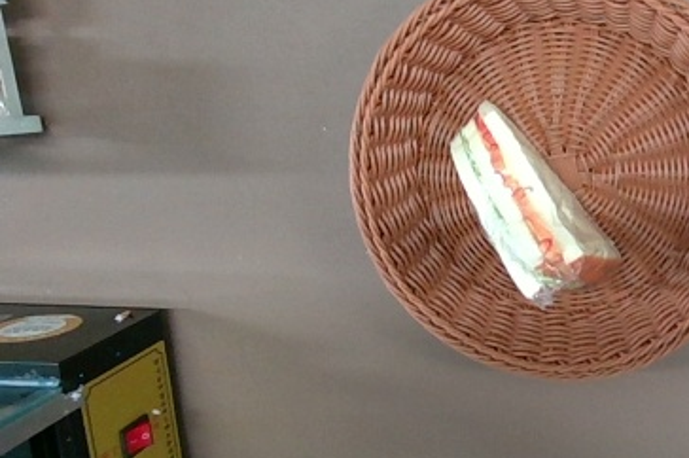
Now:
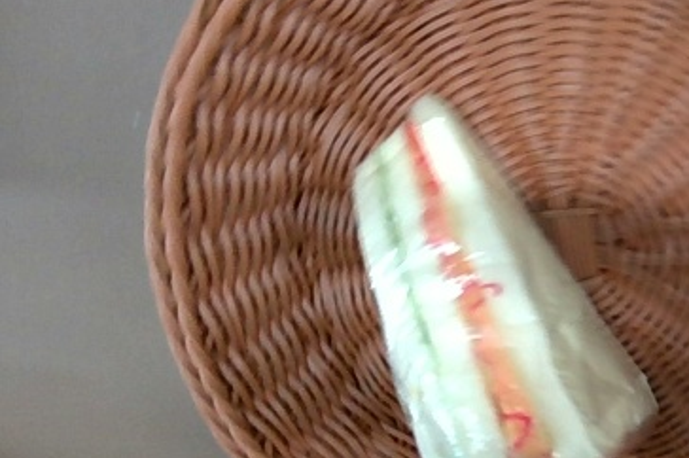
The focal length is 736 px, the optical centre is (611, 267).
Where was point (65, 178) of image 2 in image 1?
[288, 165]
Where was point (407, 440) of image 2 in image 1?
[486, 292]
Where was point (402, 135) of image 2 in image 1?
[474, 123]
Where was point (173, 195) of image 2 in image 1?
[364, 163]
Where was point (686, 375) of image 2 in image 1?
[635, 240]
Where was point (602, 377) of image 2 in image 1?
[586, 232]
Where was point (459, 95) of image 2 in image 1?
[500, 99]
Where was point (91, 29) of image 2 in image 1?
[300, 83]
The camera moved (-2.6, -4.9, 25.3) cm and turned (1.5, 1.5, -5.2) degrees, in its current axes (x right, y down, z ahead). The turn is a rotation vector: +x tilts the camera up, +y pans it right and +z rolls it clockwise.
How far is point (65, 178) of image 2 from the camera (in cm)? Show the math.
Same point in image 1: (288, 165)
Lens distortion: small
With the camera's turn undone = (288, 165) rotated by (-1.5, -1.5, 5.2) degrees = (276, 154)
Parallax in x = 276 − 65 = 211 px
Pixels from centre = 276 − 611 = -335 px
Depth = (focal length × move right − pixels from centre × move ahead) ÷ parallax = (736 × (-2.6) − (-335) × 25.3) ÷ 211 = (-1913.6 − (-8475.5)) ÷ 211 = 6561.9 ÷ 211 = 31.1 cm
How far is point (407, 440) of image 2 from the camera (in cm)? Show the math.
Same point in image 1: (486, 292)
Lens distortion: small
With the camera's turn undone = (486, 292) rotated by (-1.5, -1.5, 5.2) degrees = (463, 299)
Parallax in y = 299 − 440 = -141 px
Pixels from centre = 299 − 267 = 32 px
Depth = (focal length × move down − pixels from centre × move ahead) ÷ parallax = (736 × (-4.9) − 32 × 25.3) ÷ (-141) = (-3606.4 − 809.6) ÷ (-141) = -4416 ÷ (-141) = 31.3 cm
